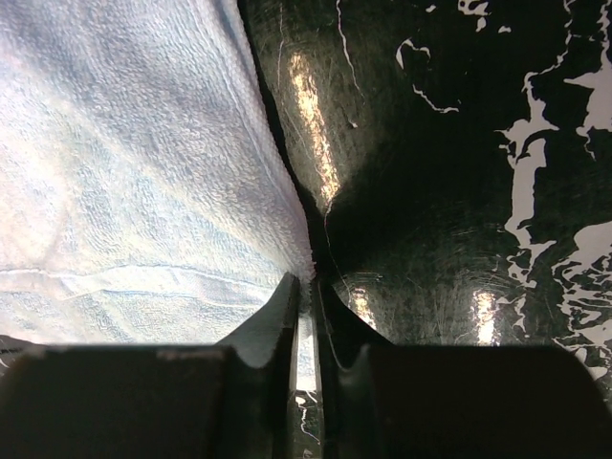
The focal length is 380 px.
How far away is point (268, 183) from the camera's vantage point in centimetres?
13.1

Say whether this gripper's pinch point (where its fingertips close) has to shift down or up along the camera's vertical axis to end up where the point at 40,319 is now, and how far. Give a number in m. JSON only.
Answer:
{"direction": "down", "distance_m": 0.042}

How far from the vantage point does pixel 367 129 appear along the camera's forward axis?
111 millimetres

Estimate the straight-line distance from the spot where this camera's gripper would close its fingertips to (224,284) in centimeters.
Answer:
4.2

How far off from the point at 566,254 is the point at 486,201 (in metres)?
0.029

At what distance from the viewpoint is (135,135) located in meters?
0.136

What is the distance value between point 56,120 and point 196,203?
64 millimetres

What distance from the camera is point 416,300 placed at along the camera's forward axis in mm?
141

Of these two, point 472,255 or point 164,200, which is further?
point 164,200

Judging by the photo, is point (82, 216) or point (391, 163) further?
point (82, 216)

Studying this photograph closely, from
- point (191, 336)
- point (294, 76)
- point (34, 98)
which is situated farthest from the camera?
point (191, 336)

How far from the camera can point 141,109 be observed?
5.11 inches

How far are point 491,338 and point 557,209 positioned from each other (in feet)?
0.185

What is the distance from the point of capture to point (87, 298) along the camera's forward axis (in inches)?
8.60

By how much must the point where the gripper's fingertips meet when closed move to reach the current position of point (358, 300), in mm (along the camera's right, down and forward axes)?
(21, 8, 1)

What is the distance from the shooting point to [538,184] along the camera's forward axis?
0.336 ft

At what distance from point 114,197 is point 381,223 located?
0.112 meters

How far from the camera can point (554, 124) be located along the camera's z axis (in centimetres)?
9.3

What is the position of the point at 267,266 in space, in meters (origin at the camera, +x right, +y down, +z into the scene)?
(-0.017, 0.013, 0.154)

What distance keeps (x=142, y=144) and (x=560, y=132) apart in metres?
0.133

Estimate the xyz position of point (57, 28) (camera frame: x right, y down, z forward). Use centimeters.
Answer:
(-8.3, -6.8, 12.2)

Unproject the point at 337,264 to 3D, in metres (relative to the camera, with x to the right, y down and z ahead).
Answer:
(0.010, 0.012, 0.144)

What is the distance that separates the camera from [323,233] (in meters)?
0.138

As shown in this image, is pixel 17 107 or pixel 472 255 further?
pixel 17 107

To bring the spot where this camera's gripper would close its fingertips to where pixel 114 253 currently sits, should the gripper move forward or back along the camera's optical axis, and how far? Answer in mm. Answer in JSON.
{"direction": "forward", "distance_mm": 31}

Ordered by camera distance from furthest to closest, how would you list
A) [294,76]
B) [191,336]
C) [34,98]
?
[191,336], [34,98], [294,76]
